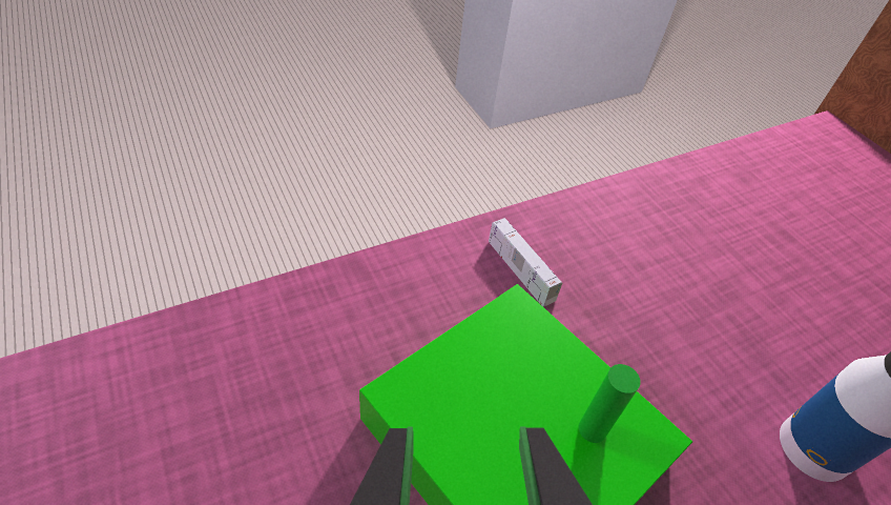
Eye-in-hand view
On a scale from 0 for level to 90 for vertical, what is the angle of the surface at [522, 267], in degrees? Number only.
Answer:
89
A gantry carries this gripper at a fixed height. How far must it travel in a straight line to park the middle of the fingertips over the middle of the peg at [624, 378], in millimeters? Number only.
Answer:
146
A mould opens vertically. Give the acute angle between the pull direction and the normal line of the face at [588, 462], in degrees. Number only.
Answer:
0
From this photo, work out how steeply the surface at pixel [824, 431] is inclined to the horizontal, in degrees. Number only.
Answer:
90
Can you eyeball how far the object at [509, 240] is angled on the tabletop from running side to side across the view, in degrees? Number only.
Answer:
59
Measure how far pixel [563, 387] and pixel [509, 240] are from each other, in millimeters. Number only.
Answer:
143
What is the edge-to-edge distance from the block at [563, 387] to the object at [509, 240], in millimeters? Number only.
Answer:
27
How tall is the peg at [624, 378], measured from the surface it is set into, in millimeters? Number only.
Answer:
62
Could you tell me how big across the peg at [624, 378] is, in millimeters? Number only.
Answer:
17
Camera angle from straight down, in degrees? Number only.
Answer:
42
